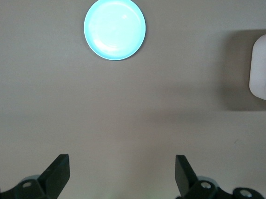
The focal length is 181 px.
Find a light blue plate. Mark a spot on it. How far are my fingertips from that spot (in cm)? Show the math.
Where the fingertips would meet: at (122, 165), depth ≈ 16.4 cm
Light blue plate: at (114, 28), depth ≈ 54.8 cm
Forward = object depth − fingertip depth = 54.8 − 16.4 = 38.4 cm
Right of the fingertips ≈ -4.6 cm
Down from the fingertips ≈ -27.3 cm
Straight-line distance = √(forward² + right² + down²) = √(38.4² + (-4.6)² + (-27.3)²) = 47.3 cm
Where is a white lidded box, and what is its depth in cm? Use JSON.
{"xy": [264, 72], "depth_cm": 48.2}
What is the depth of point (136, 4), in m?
0.540
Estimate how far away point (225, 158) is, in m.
0.625
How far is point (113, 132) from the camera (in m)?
0.613
